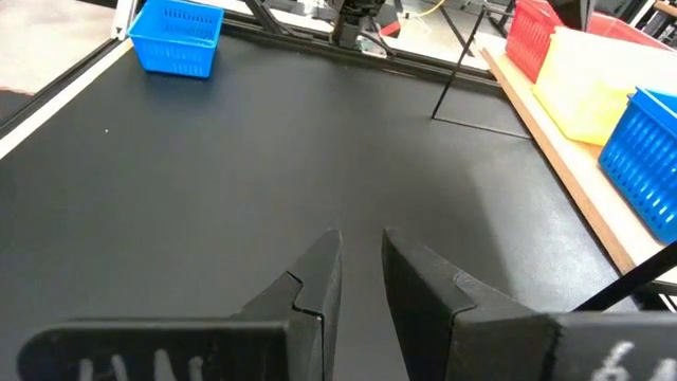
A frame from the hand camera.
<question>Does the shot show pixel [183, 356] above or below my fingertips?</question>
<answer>below</answer>
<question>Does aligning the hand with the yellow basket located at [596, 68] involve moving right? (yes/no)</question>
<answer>yes</answer>
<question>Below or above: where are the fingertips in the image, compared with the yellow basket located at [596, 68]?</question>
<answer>below</answer>
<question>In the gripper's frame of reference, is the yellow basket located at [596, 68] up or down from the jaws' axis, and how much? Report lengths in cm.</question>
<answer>up: 5.0</answer>
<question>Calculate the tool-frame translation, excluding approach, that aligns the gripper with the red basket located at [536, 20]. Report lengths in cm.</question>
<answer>right: 21.3 / up: 9.8</answer>
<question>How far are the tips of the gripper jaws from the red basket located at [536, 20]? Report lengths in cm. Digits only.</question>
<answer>40.5</answer>
